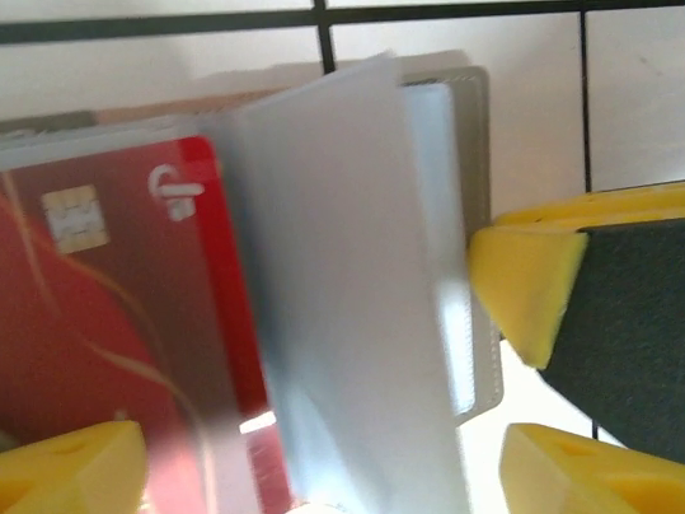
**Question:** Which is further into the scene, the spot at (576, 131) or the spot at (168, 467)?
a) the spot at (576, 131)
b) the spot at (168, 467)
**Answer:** a)

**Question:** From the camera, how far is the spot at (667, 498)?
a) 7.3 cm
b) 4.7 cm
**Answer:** a)

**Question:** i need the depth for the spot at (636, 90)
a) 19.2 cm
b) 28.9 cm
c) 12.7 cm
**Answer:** a)

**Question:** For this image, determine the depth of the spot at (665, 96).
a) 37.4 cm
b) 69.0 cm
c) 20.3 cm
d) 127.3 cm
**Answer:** c)

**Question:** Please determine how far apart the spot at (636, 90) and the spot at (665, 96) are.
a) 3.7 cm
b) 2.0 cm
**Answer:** b)

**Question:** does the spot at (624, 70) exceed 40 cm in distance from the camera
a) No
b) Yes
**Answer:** a)

